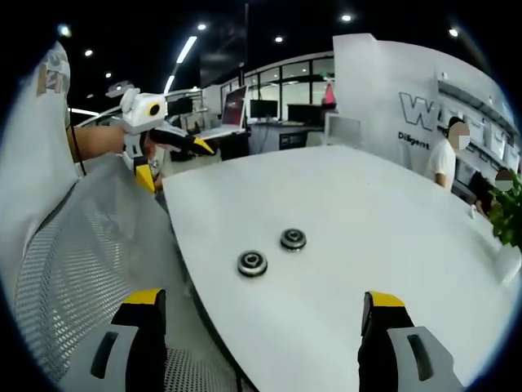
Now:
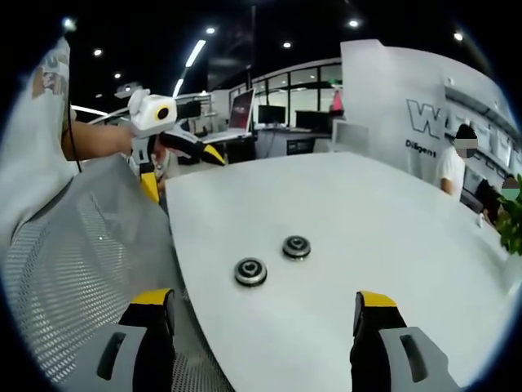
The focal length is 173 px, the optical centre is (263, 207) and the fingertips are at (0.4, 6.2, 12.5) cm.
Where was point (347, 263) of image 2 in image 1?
[342, 254]
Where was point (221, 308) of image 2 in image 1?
[227, 298]
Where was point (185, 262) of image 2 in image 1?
[189, 257]
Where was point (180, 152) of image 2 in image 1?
[170, 146]
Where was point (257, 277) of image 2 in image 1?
[258, 268]
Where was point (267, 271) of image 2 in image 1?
[267, 263]
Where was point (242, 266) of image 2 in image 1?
[244, 258]
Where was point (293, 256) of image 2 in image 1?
[290, 248]
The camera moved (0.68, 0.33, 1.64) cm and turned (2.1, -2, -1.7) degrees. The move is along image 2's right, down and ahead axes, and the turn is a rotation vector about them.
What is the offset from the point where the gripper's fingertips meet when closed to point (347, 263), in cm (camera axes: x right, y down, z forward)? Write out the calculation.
In image 1: (342, 254)
Lens distortion: too large to triangulate
Depth by eye: about 23.8 cm
Right of the camera: about 13.3 cm
Down from the camera: about 8.8 cm
From the fingertips = (right, down, depth) - fingertips = (13.3, 8.8, 23.8) - (0.4, 6.2, 12.5) = (12.9, 2.6, 11.3) cm
Would the fingertips close on that exact spot? no
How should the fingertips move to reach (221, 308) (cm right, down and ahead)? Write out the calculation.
In image 1: (227, 298)
Lens distortion: too large to triangulate
Depth by eye: about 17.7 cm
Right of the camera: about -5.0 cm
Down from the camera: about 12.0 cm
From the fingertips = (right, down, depth) - fingertips = (-5.0, 12.0, 17.7) - (0.4, 6.2, 12.5) = (-5.4, 5.8, 5.2) cm
Would the fingertips close on that exact spot? no
